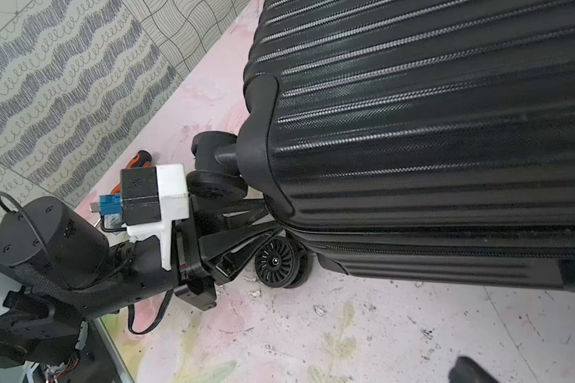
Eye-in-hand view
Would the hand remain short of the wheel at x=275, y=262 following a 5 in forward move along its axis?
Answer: Yes.
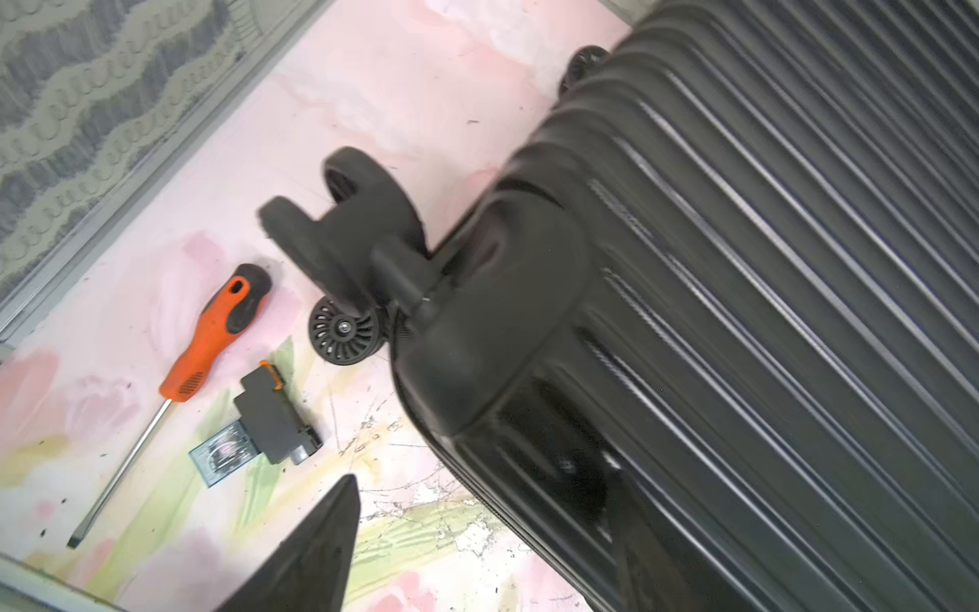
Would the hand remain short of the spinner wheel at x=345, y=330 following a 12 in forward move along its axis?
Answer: No.
